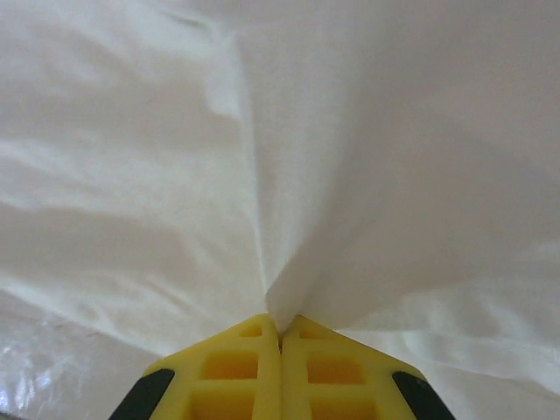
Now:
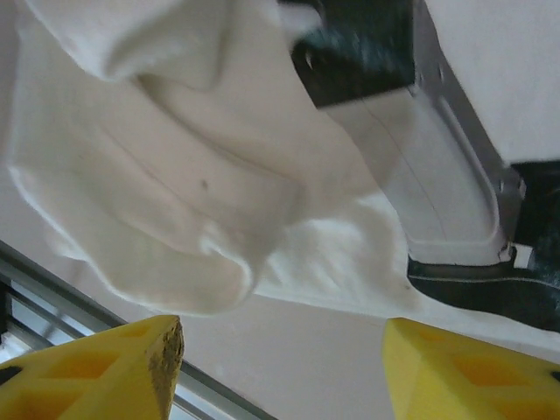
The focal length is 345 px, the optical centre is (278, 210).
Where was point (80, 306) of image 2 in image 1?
out of view
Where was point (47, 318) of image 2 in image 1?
out of view
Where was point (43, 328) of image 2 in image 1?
out of view
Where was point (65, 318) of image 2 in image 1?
out of view
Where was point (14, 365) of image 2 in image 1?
on the gripper
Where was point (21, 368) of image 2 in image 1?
on the gripper
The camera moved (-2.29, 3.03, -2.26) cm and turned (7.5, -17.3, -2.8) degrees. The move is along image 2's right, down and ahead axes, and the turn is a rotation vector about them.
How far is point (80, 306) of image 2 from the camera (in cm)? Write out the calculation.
Match in image 1: out of view, so can't triangulate
Depth: about 24.7 cm
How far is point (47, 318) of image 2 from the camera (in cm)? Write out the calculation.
Match in image 1: out of view, so can't triangulate
Depth: about 26.8 cm
